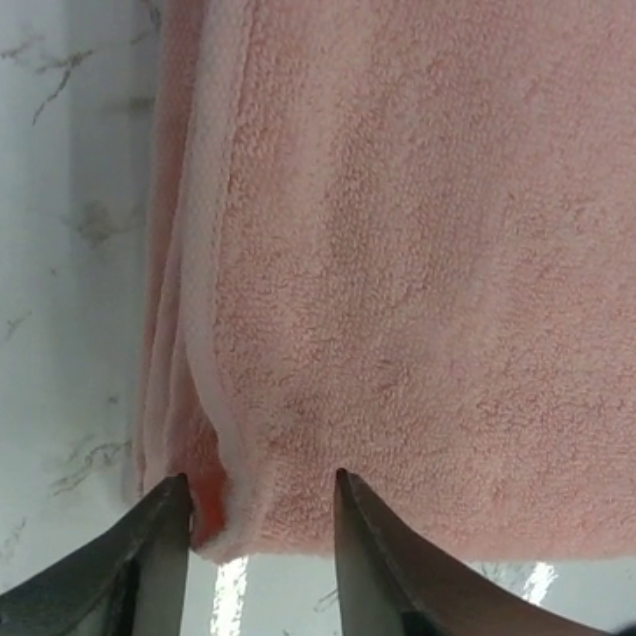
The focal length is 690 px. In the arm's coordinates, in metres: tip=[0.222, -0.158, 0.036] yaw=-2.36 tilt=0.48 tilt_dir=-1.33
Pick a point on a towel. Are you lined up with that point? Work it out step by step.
Towel: pixel (484, 233)
Where the gripper would land: (257, 492)
Gap right in the image ≈ 0.052 m
Gap up in the image ≈ 0.051 m
Image right, in the arm's axes = (cos(yaw), sin(yaw)) = (cos(-2.36), sin(-2.36)) = (-0.710, -0.704)
Image up, in the arm's axes = (-sin(yaw), cos(yaw)) = (0.704, -0.710)
Move = gap right × image right + gap up × image up = 0.052 × (-0.710, -0.704) + 0.051 × (0.704, -0.710) = (-0.001, -0.073) m
Goal = tip + move = (0.222, -0.158) + (-0.001, -0.073) = (0.221, -0.231) m
Length of the move = √((-0.001)² + (-0.073)²) = 0.073 m
Lined up (within 0.02 m)? 0.073 ≥ 0.02, so no
